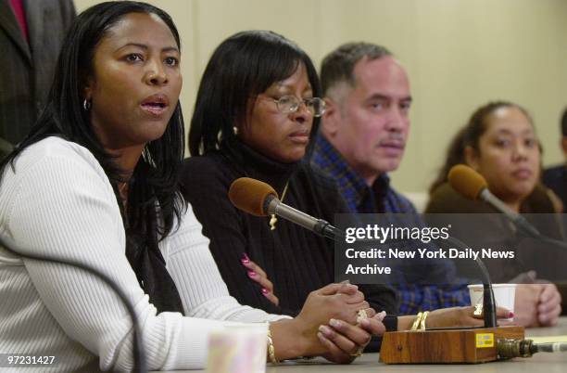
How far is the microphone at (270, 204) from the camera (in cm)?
362.7
